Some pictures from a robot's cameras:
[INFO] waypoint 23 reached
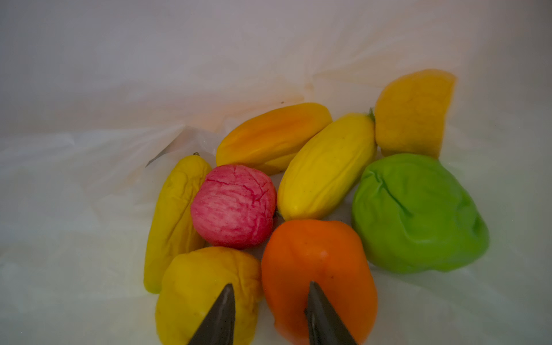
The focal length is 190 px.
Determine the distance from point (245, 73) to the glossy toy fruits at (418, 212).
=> 29.7 centimeters
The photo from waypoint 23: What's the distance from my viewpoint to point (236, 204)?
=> 13.4 centimeters
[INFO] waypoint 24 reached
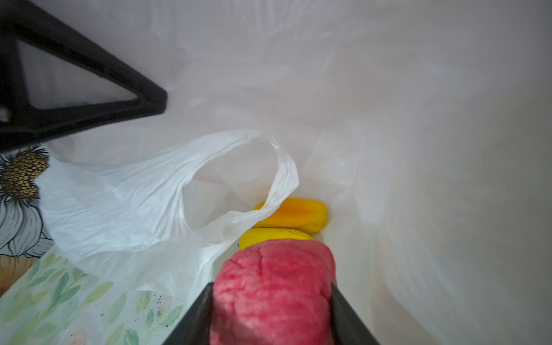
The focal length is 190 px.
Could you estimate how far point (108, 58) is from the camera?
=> 10.1 centimeters
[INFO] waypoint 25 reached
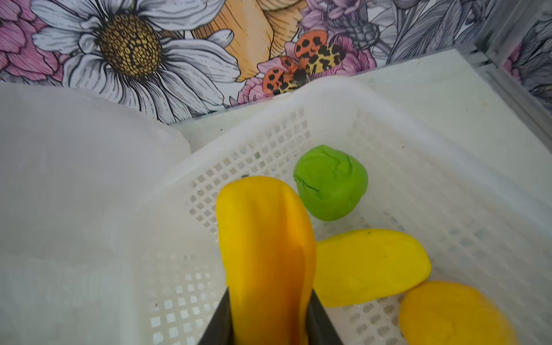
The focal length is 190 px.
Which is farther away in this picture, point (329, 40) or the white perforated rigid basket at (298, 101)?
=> point (329, 40)
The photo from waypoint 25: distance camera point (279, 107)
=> 19.7 centimeters
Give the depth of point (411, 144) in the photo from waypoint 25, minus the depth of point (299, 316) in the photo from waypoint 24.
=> 8.5 centimeters
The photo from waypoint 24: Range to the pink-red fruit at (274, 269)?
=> 7.2 centimeters
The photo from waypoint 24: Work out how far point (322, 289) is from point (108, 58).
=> 14.6 centimeters
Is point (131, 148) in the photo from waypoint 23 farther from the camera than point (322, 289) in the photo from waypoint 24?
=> yep
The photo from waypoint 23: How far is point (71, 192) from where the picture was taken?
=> 27.1 centimeters
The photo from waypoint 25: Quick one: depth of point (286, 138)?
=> 21.6 centimeters
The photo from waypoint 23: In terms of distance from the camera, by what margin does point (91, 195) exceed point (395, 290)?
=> 11.6 centimeters
